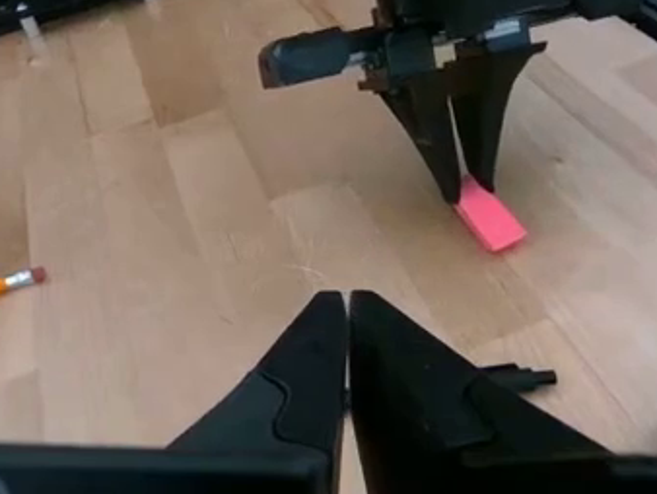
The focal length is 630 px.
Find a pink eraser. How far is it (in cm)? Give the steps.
Position in the image: (492, 224)
Endpoints: (463, 188), (510, 245)
Size in pixels = sqrt((510 - 463)**2 + (245 - 188)**2) = 74 px
True size ~ 3.8 cm
Depth = focal length * true size / size in pixels = 630 * 3.8 / 74 = 32.4 cm
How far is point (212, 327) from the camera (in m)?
0.313
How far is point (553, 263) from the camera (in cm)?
30.9
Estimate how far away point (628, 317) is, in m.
0.283
